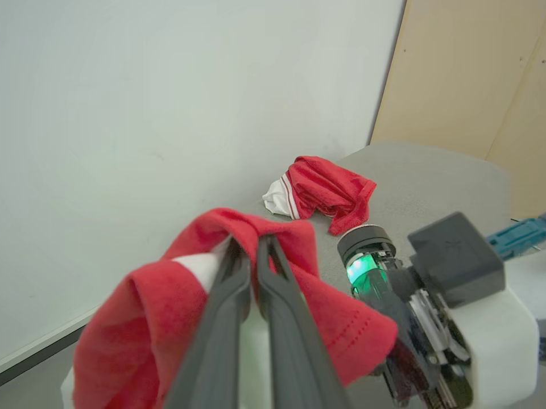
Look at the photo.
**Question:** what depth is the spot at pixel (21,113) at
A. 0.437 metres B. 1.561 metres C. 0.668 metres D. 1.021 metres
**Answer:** A. 0.437 metres

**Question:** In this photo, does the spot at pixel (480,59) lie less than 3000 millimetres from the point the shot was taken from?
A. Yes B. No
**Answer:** A. Yes

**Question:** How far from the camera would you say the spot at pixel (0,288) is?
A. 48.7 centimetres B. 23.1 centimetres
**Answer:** A. 48.7 centimetres

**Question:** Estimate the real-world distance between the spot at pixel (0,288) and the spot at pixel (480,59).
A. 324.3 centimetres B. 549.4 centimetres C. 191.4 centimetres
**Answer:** C. 191.4 centimetres

